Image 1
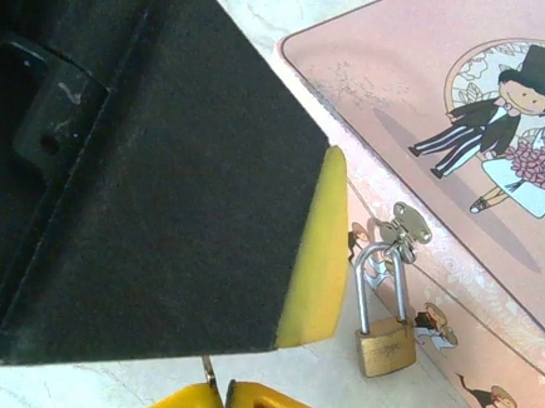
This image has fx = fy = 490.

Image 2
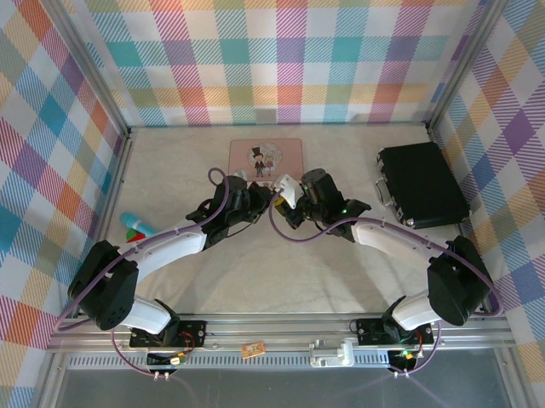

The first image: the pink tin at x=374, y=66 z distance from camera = 27.2 cm
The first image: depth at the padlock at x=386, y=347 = 25.6 cm
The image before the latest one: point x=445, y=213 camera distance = 22.8 cm
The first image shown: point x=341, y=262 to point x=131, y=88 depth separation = 2.3 cm
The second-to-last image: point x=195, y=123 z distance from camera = 6.8 cm
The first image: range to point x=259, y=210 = 7.4 cm
